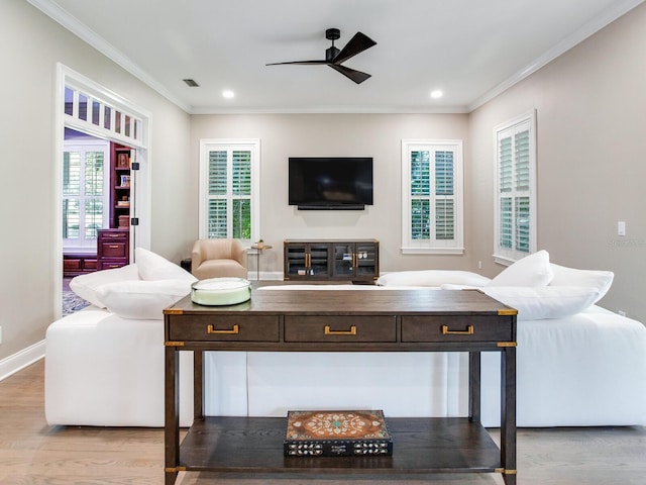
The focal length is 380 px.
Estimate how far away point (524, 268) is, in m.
2.23
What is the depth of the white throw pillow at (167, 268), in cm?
241.8
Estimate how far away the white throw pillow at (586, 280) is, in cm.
206.8
